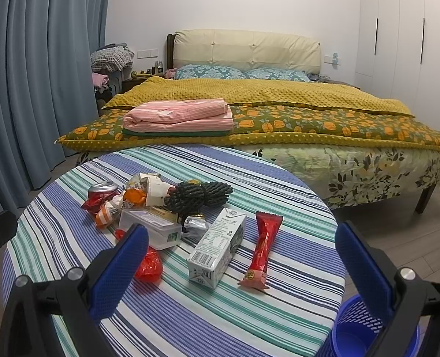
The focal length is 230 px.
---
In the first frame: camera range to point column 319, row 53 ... 216 cm
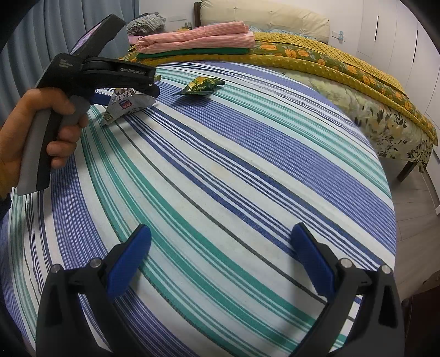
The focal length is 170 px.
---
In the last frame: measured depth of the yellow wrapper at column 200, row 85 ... 23 cm
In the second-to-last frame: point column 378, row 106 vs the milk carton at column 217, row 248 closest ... the milk carton at column 217, row 248
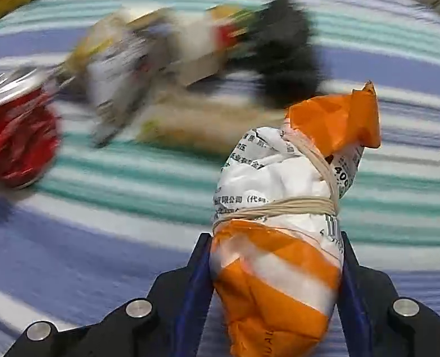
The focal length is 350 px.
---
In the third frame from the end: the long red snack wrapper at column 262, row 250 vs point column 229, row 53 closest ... the long red snack wrapper at column 262, row 250
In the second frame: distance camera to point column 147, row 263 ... 10 cm
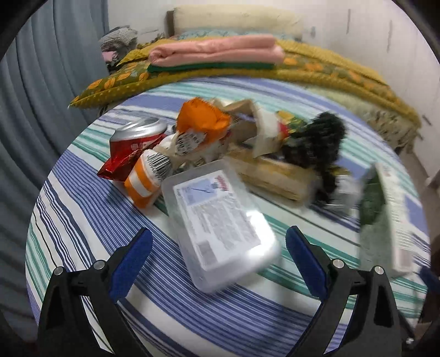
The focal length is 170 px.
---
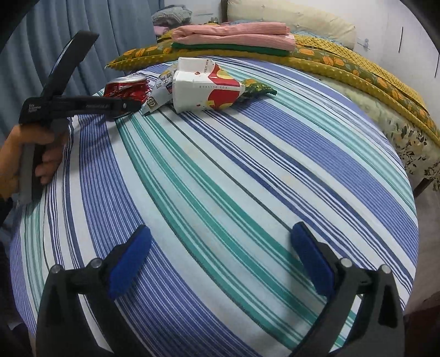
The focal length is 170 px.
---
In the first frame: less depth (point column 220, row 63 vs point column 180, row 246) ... point column 180, row 246
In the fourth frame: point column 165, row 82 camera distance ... 35 cm
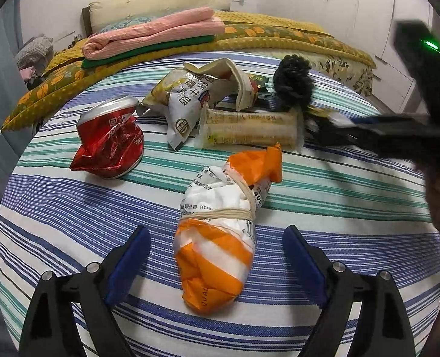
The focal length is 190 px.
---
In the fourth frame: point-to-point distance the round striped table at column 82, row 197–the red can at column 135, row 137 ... 11 cm
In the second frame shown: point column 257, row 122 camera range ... 19 cm
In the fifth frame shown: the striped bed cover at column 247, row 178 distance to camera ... 14 cm
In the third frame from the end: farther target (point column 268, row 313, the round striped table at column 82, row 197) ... the round striped table at column 82, row 197
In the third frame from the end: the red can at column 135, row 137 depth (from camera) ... 13 cm
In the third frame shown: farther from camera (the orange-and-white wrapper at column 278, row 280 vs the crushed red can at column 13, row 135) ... the crushed red can
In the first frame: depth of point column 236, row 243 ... 33 cm
